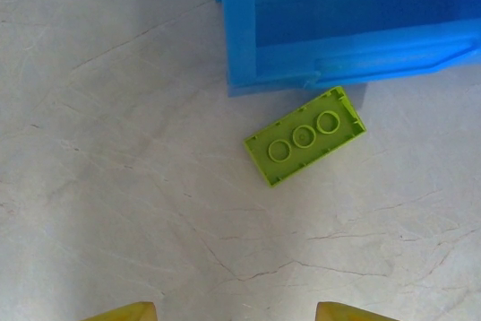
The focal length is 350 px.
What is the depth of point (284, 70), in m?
0.155
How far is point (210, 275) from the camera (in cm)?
21.5
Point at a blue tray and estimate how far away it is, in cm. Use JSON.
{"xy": [304, 30], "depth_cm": 20.5}
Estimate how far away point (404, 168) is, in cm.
21.5
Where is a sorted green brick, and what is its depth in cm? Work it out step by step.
Pixel: (322, 125)
Edges: (256, 164), (352, 107)
Size in the image = √((352 - 256)² + (164 - 107)²) = 112 px
Actual size ≈ 6.3 cm
Depth = focal length × actual size / size in the image = 350 × 6.3 / 112 = 19.7 cm
